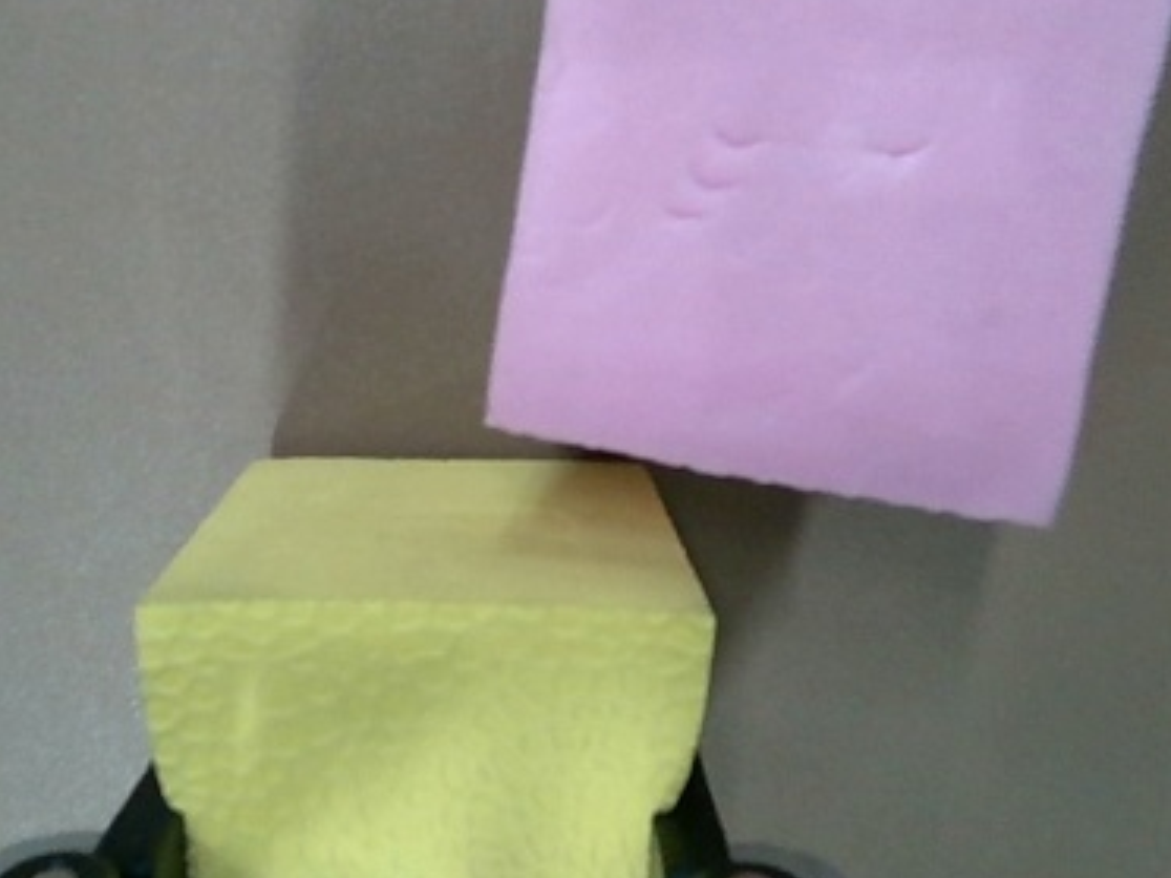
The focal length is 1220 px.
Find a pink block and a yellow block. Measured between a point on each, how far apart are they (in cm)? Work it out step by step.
Pink block: at (848, 83), depth ≈ 11.9 cm
Yellow block: at (426, 675), depth ≈ 12.3 cm
Difference across the image ≈ 7.2 cm
Depth difference = 12.3 − 11.9 = 0.4 cm
Total distance = √(difference across the image² + depth difference²) = √(7.2² + 0.4²) = 7.2 cm
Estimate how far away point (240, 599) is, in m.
0.12
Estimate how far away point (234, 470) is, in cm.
18.8
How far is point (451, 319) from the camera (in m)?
0.18
